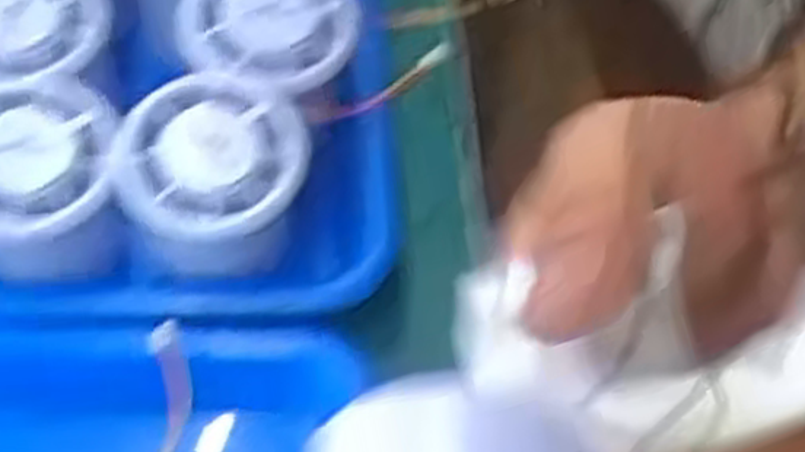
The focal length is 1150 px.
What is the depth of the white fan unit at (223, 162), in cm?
36.8
